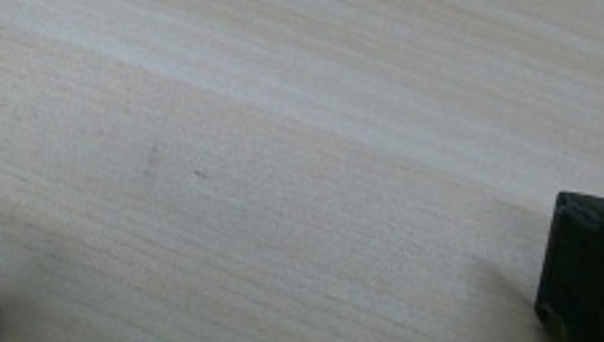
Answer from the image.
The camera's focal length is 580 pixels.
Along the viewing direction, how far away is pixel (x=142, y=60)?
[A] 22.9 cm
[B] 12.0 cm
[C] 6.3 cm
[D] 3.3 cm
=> [B] 12.0 cm
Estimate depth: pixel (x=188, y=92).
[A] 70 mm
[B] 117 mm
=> [B] 117 mm
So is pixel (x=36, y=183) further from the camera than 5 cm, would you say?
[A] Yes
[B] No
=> [A] Yes
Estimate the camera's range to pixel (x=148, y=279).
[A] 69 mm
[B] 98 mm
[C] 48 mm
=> [B] 98 mm
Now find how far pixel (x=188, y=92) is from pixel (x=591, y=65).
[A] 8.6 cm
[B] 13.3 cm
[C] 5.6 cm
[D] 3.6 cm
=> [A] 8.6 cm
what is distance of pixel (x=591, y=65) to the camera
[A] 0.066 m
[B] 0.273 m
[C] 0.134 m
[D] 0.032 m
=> [C] 0.134 m
